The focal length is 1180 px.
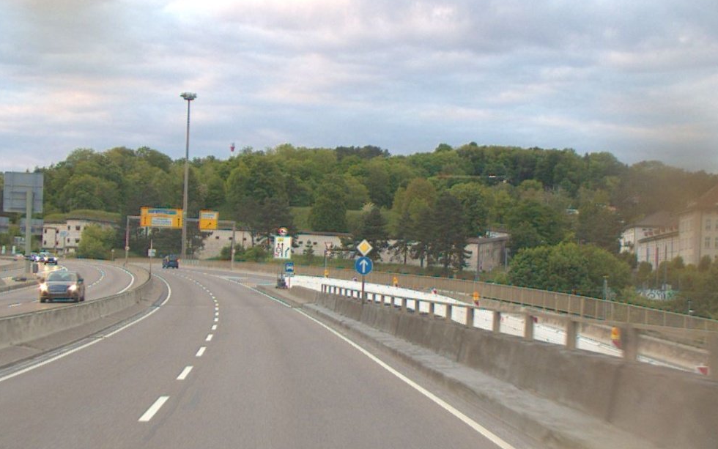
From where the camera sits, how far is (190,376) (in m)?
19.4

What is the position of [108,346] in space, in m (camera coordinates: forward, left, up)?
(27.55, 5.90, -2.74)

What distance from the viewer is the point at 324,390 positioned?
56.5ft

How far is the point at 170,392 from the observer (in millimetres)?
16473

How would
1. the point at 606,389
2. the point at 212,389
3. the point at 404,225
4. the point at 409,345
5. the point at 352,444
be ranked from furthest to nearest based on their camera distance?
the point at 404,225, the point at 409,345, the point at 212,389, the point at 606,389, the point at 352,444

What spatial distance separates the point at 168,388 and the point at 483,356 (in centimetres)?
534

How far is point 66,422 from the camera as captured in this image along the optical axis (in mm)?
12808

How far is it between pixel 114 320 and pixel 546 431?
95.2 feet

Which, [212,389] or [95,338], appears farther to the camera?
[95,338]

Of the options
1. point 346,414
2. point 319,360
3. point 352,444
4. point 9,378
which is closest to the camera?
point 352,444

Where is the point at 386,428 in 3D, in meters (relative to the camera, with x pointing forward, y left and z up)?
(12.72, -0.30, -2.11)

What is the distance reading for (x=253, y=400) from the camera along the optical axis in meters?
15.7

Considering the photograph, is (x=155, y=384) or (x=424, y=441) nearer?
(x=424, y=441)

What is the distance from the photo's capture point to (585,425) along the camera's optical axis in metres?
11.6

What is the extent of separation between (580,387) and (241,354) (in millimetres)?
12646

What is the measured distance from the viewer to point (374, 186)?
4006 centimetres

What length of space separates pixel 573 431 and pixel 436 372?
8.69 metres

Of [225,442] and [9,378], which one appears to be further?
[9,378]

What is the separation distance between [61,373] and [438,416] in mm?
8309

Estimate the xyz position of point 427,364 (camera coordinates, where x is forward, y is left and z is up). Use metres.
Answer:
(20.95, -1.21, -2.36)

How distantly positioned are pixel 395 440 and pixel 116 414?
377cm

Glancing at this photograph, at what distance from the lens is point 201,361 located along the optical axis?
75.4 feet

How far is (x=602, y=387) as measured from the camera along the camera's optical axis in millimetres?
12724
